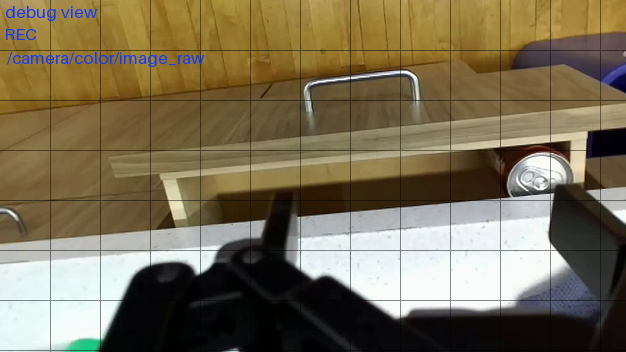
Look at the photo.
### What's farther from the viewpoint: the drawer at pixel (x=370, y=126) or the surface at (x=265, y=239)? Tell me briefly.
The drawer at pixel (x=370, y=126).

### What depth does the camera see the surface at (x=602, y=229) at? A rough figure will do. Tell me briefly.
About 128 mm from the camera.

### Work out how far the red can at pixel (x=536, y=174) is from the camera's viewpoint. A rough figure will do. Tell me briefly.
The depth is 406 mm.

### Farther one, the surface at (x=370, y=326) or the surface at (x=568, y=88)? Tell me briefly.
The surface at (x=568, y=88) sits farther back.

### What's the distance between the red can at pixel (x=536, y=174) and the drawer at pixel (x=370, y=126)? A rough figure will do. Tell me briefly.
Straight line: 151 mm.

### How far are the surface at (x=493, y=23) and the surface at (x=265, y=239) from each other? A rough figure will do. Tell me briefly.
Around 1110 mm, point to point.

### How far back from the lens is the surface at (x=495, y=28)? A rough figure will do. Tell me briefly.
1086 mm.

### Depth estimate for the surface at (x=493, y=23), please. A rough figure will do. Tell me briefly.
Around 1082 mm.

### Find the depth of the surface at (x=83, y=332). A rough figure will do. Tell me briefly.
Roughly 422 mm.

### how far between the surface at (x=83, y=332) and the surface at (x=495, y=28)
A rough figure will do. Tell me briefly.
Roughly 1027 mm in a straight line.

